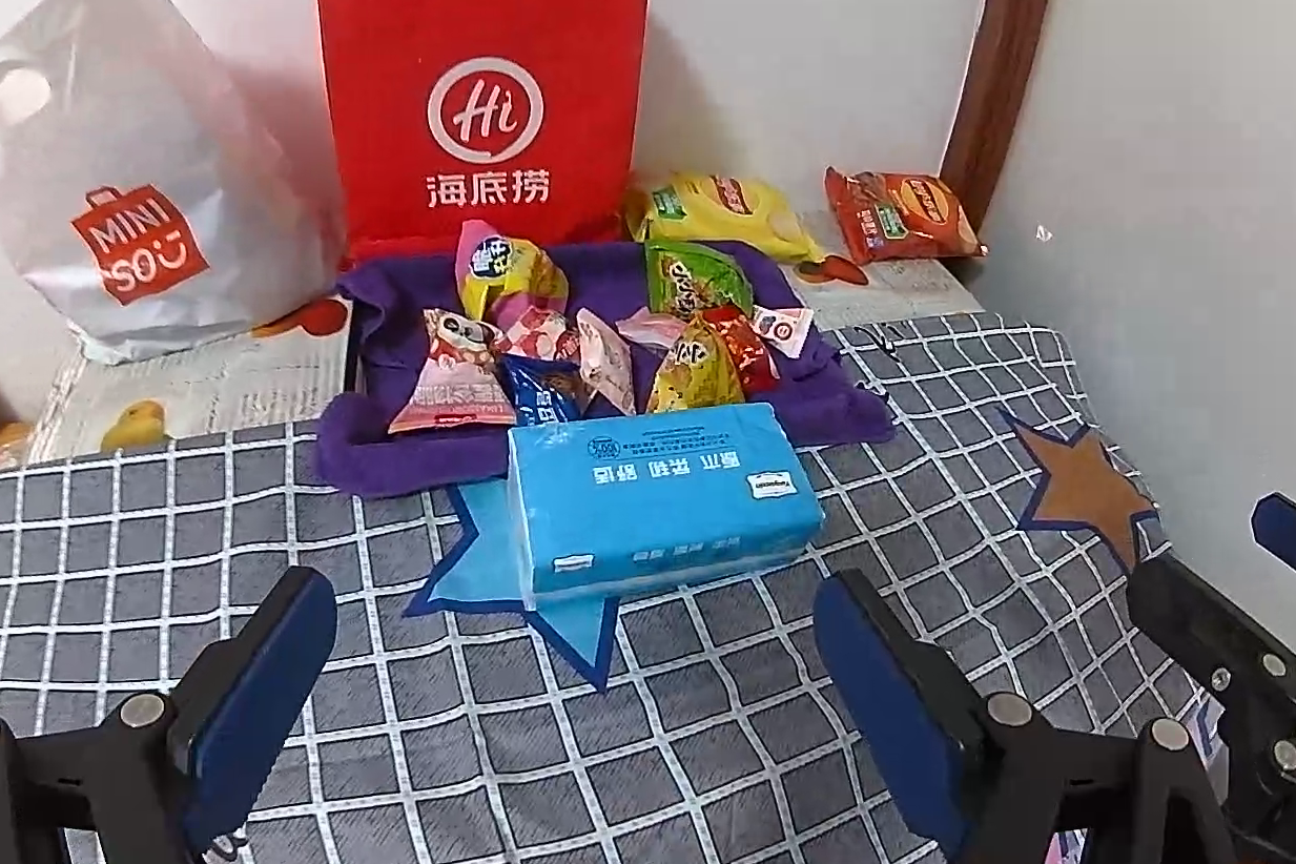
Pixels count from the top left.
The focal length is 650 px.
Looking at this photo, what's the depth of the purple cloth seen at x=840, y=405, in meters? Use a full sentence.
The purple cloth seen at x=840, y=405 sits 0.405 m from the camera.

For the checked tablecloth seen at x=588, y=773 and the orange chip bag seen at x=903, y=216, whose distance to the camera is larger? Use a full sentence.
Of the pair the checked tablecloth seen at x=588, y=773 and the orange chip bag seen at x=903, y=216, the one farther out is the orange chip bag.

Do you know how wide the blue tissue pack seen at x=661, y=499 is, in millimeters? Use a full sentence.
A grasp on the blue tissue pack seen at x=661, y=499 requires a jaw opening of about 91 mm.

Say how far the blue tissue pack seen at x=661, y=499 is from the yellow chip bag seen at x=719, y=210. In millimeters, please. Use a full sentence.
The vector from the blue tissue pack seen at x=661, y=499 to the yellow chip bag seen at x=719, y=210 has a length of 351 mm.

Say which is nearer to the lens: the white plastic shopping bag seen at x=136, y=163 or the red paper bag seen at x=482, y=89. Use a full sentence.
Between the white plastic shopping bag seen at x=136, y=163 and the red paper bag seen at x=482, y=89, the one more in the foreground is the white plastic shopping bag.

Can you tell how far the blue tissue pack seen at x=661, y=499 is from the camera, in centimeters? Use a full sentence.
Measured from the camera, the blue tissue pack seen at x=661, y=499 is 31.7 cm away.

